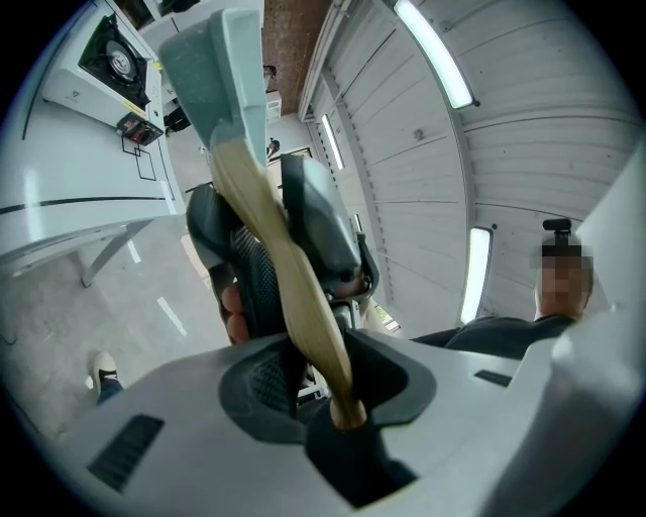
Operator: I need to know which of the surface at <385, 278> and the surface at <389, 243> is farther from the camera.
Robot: the surface at <385, 278>
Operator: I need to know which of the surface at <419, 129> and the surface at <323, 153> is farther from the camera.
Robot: the surface at <323, 153>
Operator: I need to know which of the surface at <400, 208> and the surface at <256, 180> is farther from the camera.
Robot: the surface at <400, 208>
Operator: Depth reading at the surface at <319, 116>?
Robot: 2.76 m
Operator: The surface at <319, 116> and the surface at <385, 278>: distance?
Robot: 4.04 m
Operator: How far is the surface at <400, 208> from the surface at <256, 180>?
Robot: 2.44 m
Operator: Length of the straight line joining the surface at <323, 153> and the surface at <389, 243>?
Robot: 2.80 m
